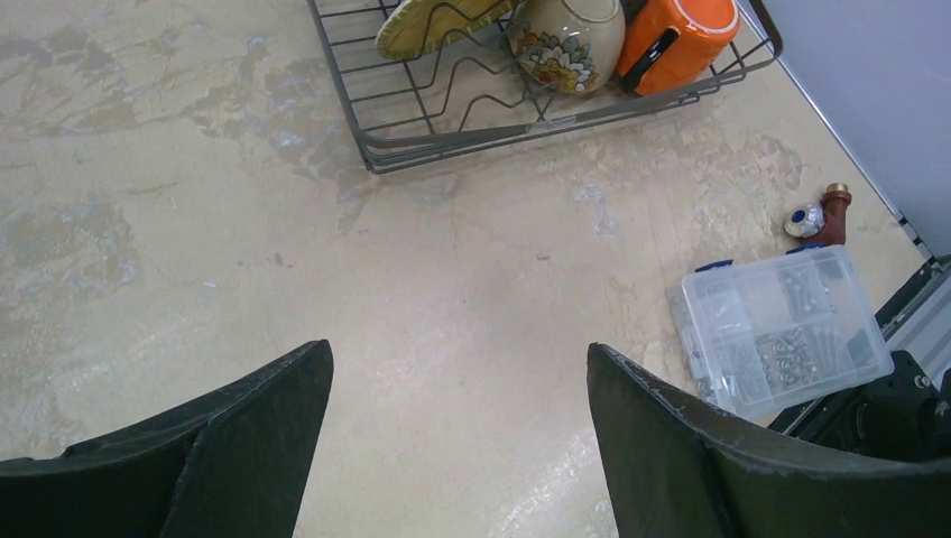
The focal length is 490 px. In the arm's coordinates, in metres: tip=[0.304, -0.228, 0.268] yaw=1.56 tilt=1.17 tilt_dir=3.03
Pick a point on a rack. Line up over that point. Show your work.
Rack: pixel (441, 105)
Going straight down, the gripper lands at: (395, 399)
Error right in the picture ≈ 0.026 m
Error up in the picture ≈ 0.271 m
Picture right, in the arm's axes = (cos(yaw), sin(yaw)) = (cos(1.56), sin(1.56)) = (0.011, 1.000)
Picture up, in the arm's axes = (-sin(yaw), cos(yaw)) = (-1.000, 0.011)
Move = error right × picture right + error up × picture up = 0.026 × (0.011, 1.000) + 0.271 × (-1.000, 0.011) = (-0.271, 0.029) m
Goal = tip + move = (0.304, -0.228) + (-0.271, 0.029) = (0.033, -0.199) m
Length of the move = √((-0.271)² + 0.029²) = 0.273 m
Lined up before moving (within 0.02 m)? 0.273 ≥ 0.02, so no
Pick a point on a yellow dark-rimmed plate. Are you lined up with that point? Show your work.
Yellow dark-rimmed plate: pixel (404, 39)
Going straight down, the gripper lands at: (395, 399)
Error right in the picture ≈ -0.016 m
Error up in the picture ≈ 0.269 m
Picture right, in the arm's axes = (cos(yaw), sin(yaw)) = (cos(1.56), sin(1.56)) = (0.011, 1.000)
Picture up, in the arm's axes = (-sin(yaw), cos(yaw)) = (-1.000, 0.011)
Move = error right × picture right + error up × picture up = -0.016 × (0.011, 1.000) + 0.269 × (-1.000, 0.011) = (-0.269, -0.013) m
Goal = tip + move = (0.304, -0.228) + (-0.269, -0.013) = (0.035, -0.241) m
Length of the move = √((-0.269)² + (-0.013)²) = 0.269 m
Lined up (within 0.02 m)? 0.269 ≥ 0.02, so no
